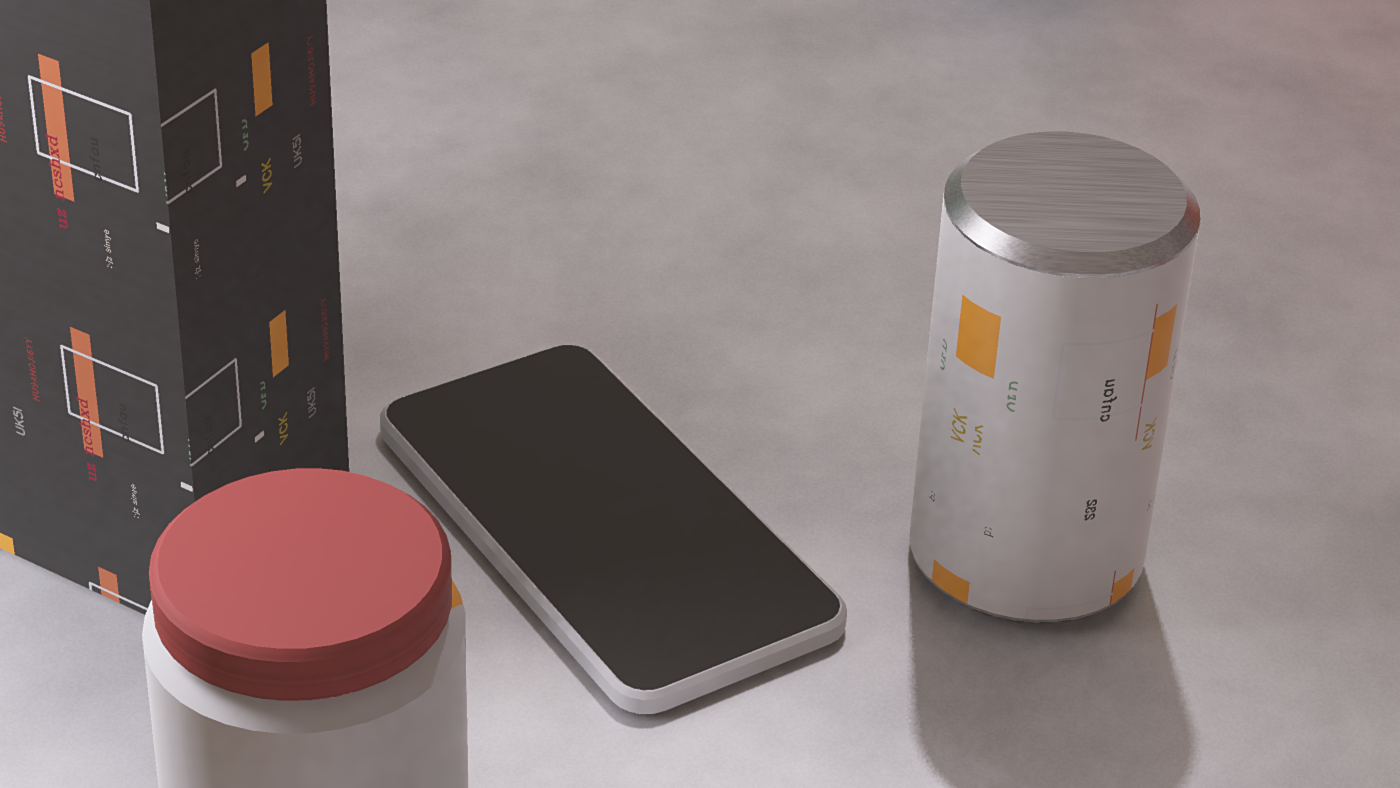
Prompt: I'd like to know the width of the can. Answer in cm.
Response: 6.5 cm

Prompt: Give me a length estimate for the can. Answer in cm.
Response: 13.3 cm

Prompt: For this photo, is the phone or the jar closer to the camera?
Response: the jar

